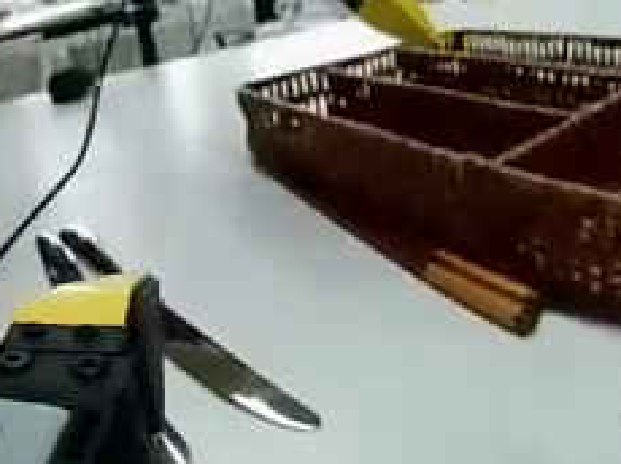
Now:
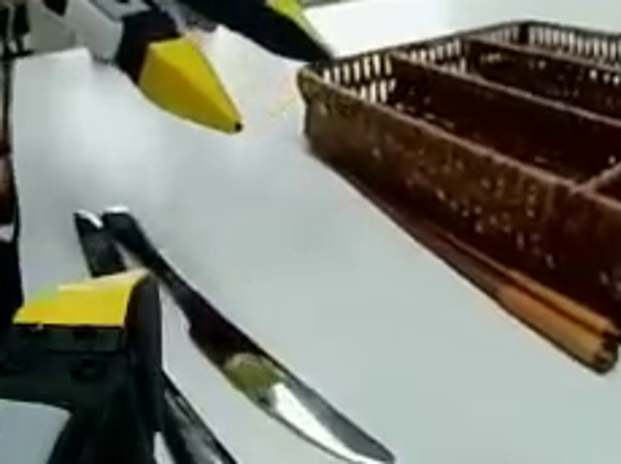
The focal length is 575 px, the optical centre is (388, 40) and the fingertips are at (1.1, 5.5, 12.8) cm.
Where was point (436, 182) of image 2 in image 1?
[363, 175]
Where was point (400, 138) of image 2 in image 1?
[331, 139]
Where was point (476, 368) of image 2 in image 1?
[401, 339]
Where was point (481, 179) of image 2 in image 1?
[404, 167]
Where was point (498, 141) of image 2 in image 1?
[429, 139]
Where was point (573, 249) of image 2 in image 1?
[491, 223]
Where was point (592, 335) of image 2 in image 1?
[512, 301]
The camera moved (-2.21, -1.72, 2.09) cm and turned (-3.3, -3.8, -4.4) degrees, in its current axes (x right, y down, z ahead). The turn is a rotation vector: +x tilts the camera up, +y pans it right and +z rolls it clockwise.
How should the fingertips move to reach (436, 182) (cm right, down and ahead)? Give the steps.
Match in image 1: (363, 175)
Lens distortion: small
Without the rotation = (363, 175) rotated by (3.3, 3.8, 4.4) degrees = (392, 140)
Shift in x = 392 − 436 = -44 px
Pixels from centre = 392 − 388 = 4 px
Depth = (focal length × move right − pixels from centre × move ahead) ÷ shift = (575 × (-2.21) − 4 × 2.09) ÷ (-44) = (-1270.75 − 8.36) ÷ (-44) = -1279.11 ÷ (-44) = 29.1 cm
Right of the camera ≈ 2.4 cm
Down from the camera ≈ 7.4 cm
From the fingertips = (right, down, depth) − fingertips = (2.4, 7.4, 29.1) − (1.1, 5.5, 12.8) = (1.3, 1.9, 16.3) cm
Between the fingers? no
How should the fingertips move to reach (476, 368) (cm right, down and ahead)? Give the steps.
Match in image 1: (401, 339)
Lens distortion: too large to triangulate
Estimated depth ≈ 18.4 cm
Right of the camera ≈ 3.2 cm
Down from the camera ≈ 12.0 cm
From the fingertips = (right, down, depth) − fingertips = (3.2, 12.0, 18.4) − (1.1, 5.5, 12.8) = (2.1, 6.5, 5.6) cm
Between the fingers? no
